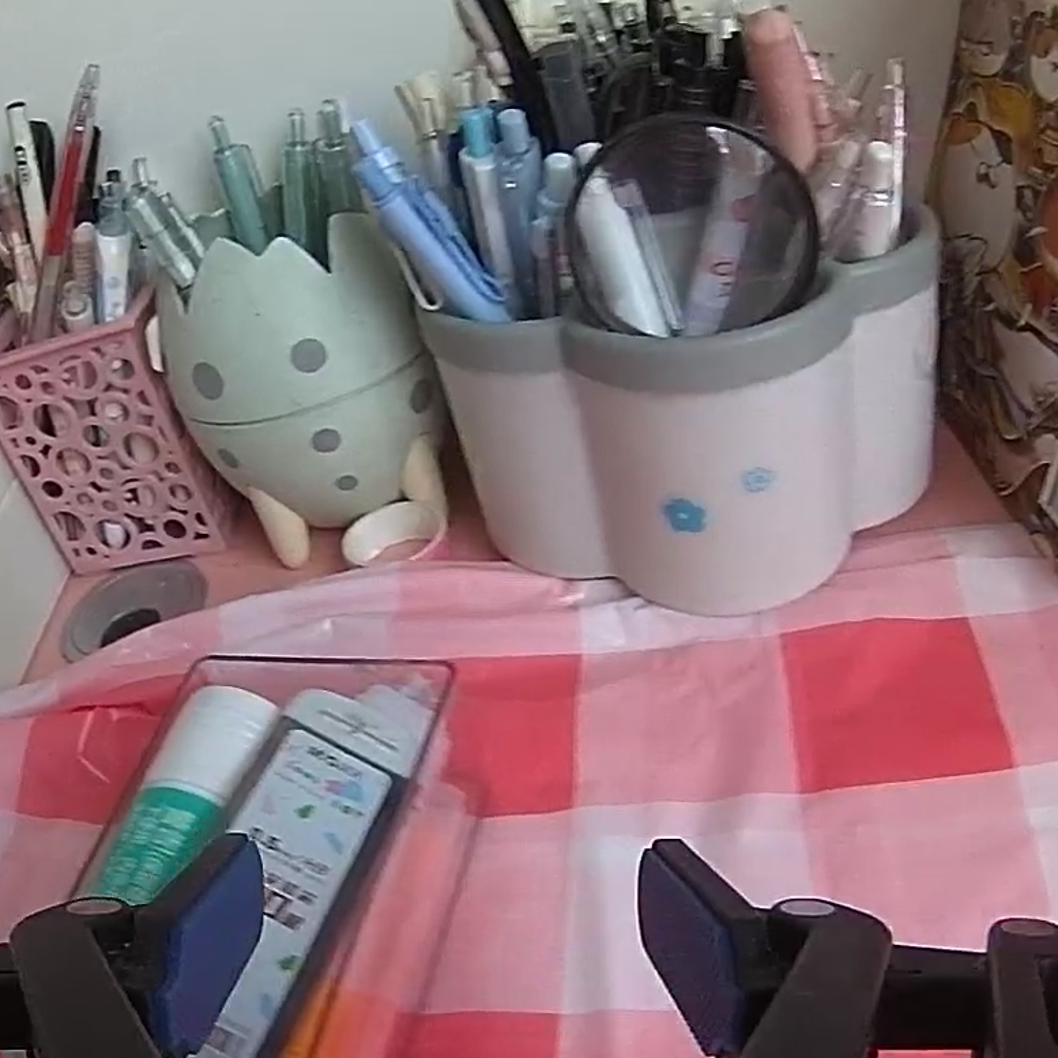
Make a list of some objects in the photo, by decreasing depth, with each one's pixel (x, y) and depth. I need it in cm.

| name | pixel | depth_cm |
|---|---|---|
| white grey pen holder | [733, 473] | 24.5 |
| blue pen | [425, 233] | 23.9 |
| magnifying glass | [681, 225] | 23.6 |
| blue pen | [518, 158] | 22.9 |

